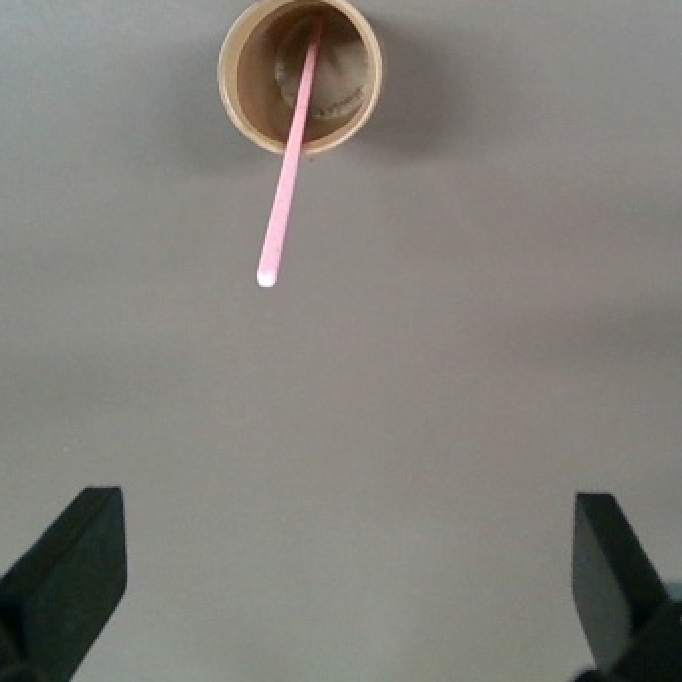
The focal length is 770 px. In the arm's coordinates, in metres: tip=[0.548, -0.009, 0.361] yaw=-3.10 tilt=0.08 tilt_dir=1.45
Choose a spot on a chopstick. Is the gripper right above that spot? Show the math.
Chopstick: pixel (289, 169)
Spot straight below the gripper: (391, 213)
Offset right in the picture ≈ -0.044 m
Offset up in the picture ≈ 0.049 m
Picture right, in the arm's axes = (cos(yaw), sin(yaw)) = (cos(-3.10), sin(-3.10)) = (-0.999, -0.042)
Picture up, in the arm's axes = (-sin(yaw), cos(yaw)) = (0.042, -0.999)
Move = offset right × picture right + offset up × picture up = -0.044 × (-0.999, -0.042) + 0.049 × (0.042, -0.999) = (0.046, -0.047) m
Goal = tip + move = (0.548, -0.009) + (0.046, -0.047) = (0.594, -0.056) m
Length of the move = √(0.046² + (-0.047)²) = 0.066 m
Lined up (within 0.02 m)? 0.066 ≥ 0.02, so no
